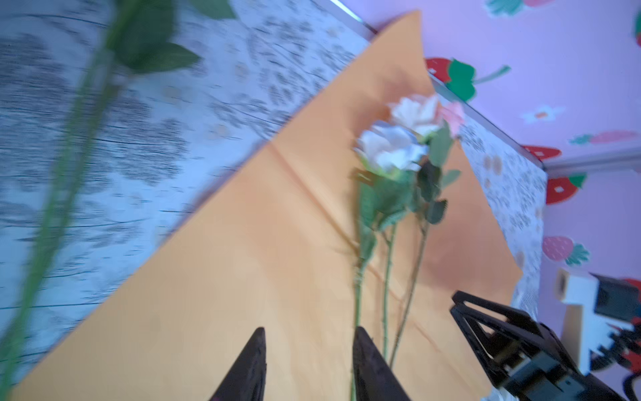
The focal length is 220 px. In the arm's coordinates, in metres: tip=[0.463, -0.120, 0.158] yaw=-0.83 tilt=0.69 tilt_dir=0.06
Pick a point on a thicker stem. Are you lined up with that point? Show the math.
Thicker stem: pixel (424, 238)
Going straight down, the gripper lands at: (241, 272)
Gap right in the image ≈ 0.269 m
Gap up in the image ≈ 0.021 m
Image right, in the arm's axes = (cos(yaw), sin(yaw)) = (cos(-0.83), sin(-0.83)) = (0.675, -0.738)
Image up, in the arm's axes = (-sin(yaw), cos(yaw)) = (0.738, 0.675)
Move = gap right × image right + gap up × image up = 0.269 × (0.675, -0.738) + 0.021 × (0.738, 0.675) = (0.197, -0.184) m
Goal = tip + move = (0.463, -0.120) + (0.197, -0.184) = (0.660, -0.304) m
Distance to move = √(0.197² + (-0.184)²) = 0.270 m
Lined up (within 0.02 m)? 0.270 ≥ 0.02, so no
